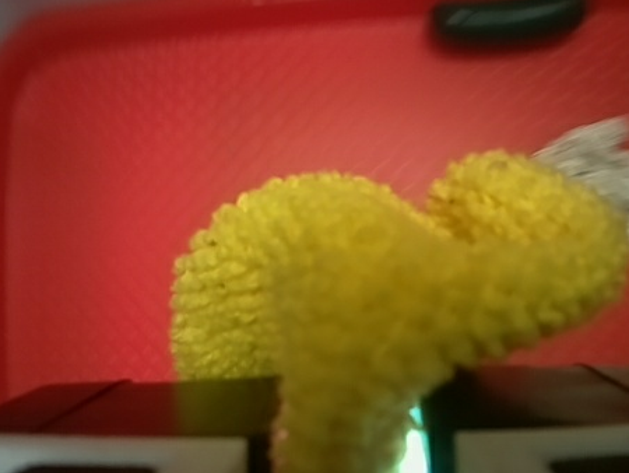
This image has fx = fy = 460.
Prompt: what's the real distance the spot at (169, 191) to the spot at (422, 116)
Use mm. Format: JSON
Response: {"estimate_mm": 134}

Prompt: How far does the spot at (422, 116) lie from the point of view of this shot (mm)? Format: JSON
Response: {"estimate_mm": 222}

Prompt: Taking depth into account, what's the distance between the spot at (551, 49) and the spot at (42, 288) (mm)? Format: JSON
Response: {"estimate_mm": 292}

Prompt: The spot at (215, 3) — depth (mm)? Format: JSON
Response: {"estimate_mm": 233}

Prompt: Of the spot at (551, 49) and the spot at (42, 288), which one is farther from the camera? Format: JSON
Response: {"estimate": "spot at (42, 288)"}

Prompt: Tell me how far into the scene the spot at (227, 121) sits, measured from the camera. Use mm. Format: JSON
Response: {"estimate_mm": 238}

Prompt: I want to know how far the spot at (127, 335) is from the camera. Use mm. Format: JSON
Response: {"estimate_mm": 242}

Prompt: What's the camera depth reading for the spot at (169, 191) (mm)? Format: JSON
Response: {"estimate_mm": 242}

